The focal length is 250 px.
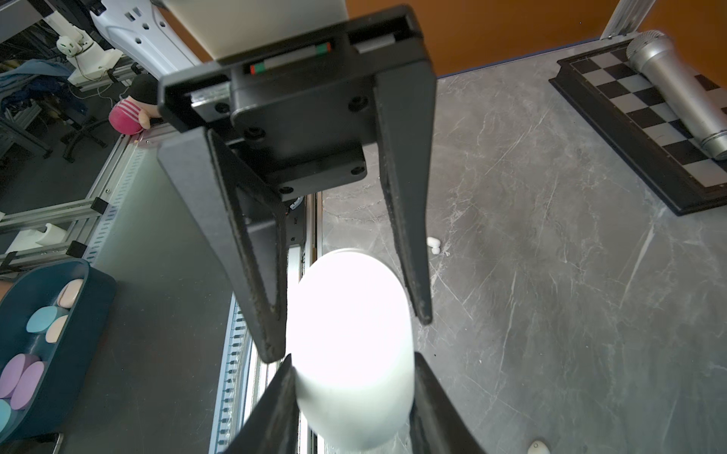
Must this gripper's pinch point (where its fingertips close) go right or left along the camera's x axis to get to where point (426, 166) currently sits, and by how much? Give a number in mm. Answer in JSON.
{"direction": "right", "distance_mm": 23}

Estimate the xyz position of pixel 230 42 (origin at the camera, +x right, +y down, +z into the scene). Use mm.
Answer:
(-44, -59, 90)

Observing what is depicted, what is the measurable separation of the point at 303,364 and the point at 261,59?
99 millimetres

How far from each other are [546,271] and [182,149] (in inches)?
16.56

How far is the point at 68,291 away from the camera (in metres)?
0.460

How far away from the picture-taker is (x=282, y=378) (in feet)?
0.260

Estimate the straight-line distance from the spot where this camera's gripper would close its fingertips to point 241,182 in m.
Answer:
0.080

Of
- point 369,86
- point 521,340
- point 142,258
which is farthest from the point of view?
point 142,258

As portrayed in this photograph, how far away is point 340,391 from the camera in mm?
76

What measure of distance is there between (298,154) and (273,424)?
0.095 metres

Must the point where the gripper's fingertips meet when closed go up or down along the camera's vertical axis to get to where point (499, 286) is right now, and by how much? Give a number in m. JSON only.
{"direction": "down", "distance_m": 0.032}

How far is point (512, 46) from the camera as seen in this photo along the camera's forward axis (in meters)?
0.602

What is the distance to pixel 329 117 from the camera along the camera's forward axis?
3.91 inches

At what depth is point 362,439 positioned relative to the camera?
0.077 m

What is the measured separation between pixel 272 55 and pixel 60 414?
58.9cm

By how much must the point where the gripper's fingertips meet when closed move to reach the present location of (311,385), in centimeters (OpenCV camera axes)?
(-1.4, -0.4, -1.7)

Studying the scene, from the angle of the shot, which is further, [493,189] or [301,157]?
[493,189]

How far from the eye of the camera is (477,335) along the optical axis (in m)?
0.327

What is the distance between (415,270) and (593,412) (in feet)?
1.130

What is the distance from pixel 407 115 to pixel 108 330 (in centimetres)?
60.5

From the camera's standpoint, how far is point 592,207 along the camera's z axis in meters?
0.376

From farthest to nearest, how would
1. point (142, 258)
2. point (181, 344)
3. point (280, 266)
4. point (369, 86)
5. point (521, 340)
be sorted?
point (142, 258)
point (181, 344)
point (521, 340)
point (280, 266)
point (369, 86)

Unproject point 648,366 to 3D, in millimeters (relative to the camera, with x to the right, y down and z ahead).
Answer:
(324, 149, 281)

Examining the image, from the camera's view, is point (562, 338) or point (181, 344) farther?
point (181, 344)

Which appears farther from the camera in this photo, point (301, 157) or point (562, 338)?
point (562, 338)

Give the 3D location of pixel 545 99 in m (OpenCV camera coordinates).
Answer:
(0.370, -0.222, 0.495)

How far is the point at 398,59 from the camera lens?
3.20 inches
